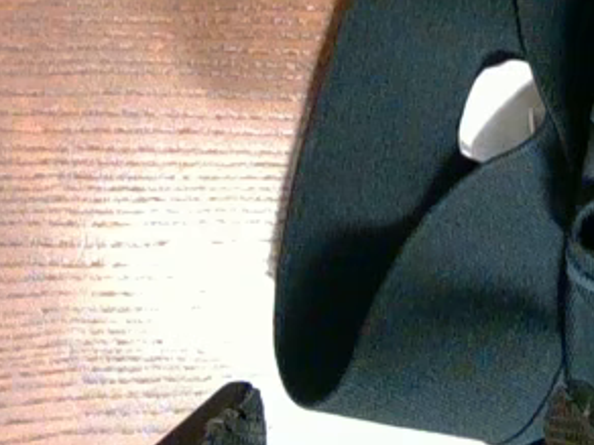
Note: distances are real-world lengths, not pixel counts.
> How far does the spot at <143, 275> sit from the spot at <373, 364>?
6.6 centimetres
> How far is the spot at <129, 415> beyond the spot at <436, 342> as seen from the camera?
2.9 centimetres
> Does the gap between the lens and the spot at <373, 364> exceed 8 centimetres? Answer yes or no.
yes
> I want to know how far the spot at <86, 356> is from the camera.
19.5 centimetres
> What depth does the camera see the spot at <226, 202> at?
18.0 centimetres
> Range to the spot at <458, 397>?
17.4 centimetres
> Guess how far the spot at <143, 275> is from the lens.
18.7 centimetres
